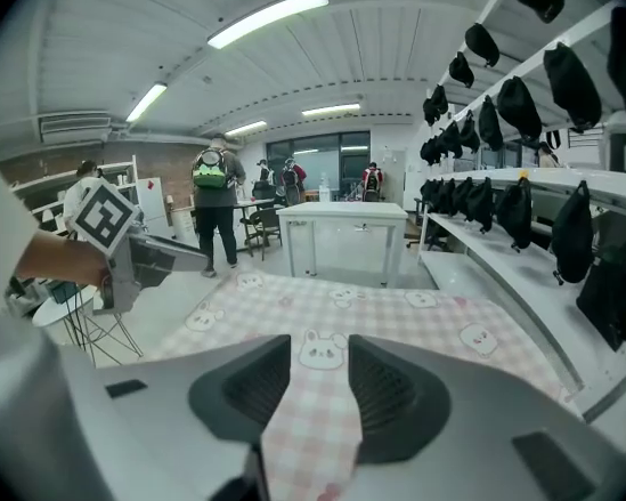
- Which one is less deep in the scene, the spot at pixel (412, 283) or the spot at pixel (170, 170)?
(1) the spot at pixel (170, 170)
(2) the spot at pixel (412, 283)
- 2
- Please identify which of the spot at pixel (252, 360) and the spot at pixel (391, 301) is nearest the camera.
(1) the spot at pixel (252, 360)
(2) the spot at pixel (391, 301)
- 1
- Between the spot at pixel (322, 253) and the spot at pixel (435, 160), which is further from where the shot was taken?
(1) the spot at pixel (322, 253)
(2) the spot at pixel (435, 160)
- 1
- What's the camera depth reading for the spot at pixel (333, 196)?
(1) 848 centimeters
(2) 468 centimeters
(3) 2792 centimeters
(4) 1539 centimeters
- 2
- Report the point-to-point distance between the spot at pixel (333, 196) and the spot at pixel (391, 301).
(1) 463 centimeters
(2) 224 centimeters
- 1
